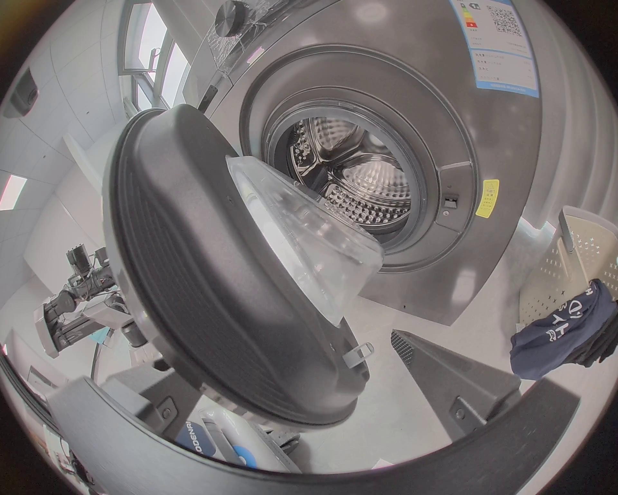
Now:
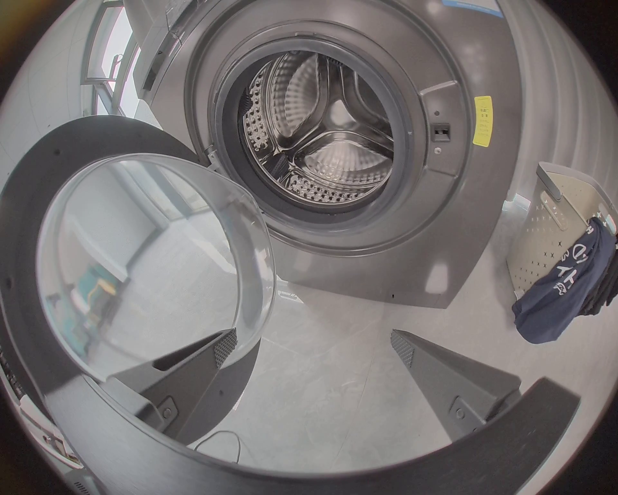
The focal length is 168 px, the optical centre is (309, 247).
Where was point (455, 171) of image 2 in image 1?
[459, 229]
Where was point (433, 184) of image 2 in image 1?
[440, 235]
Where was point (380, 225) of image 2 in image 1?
[397, 254]
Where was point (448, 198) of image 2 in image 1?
[451, 247]
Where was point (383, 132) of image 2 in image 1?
hidden
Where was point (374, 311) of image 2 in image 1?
[388, 315]
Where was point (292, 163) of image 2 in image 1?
[331, 173]
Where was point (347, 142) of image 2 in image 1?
[383, 162]
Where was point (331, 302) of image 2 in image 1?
[352, 301]
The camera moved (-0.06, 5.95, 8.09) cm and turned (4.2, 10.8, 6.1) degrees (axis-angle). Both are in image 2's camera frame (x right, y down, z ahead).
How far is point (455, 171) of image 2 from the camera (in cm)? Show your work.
In image 1: (459, 229)
Lens distortion: too large to triangulate
Depth by eye ≈ 14.9 cm
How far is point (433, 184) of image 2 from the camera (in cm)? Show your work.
In image 1: (440, 235)
Lens distortion: too large to triangulate
Depth by eye ≈ 17.7 cm
